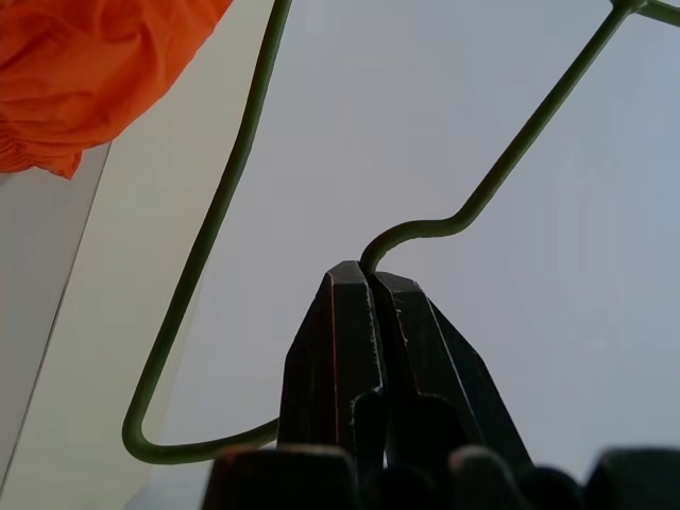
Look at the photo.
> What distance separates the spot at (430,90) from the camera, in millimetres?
around 604 millimetres
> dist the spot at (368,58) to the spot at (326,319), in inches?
around 23.9 inches
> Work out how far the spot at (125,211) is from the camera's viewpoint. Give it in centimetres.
around 35.0 centimetres
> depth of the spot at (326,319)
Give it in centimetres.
around 7.0 centimetres
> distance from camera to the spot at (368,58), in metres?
around 0.600 metres
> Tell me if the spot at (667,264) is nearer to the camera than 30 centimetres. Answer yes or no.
no
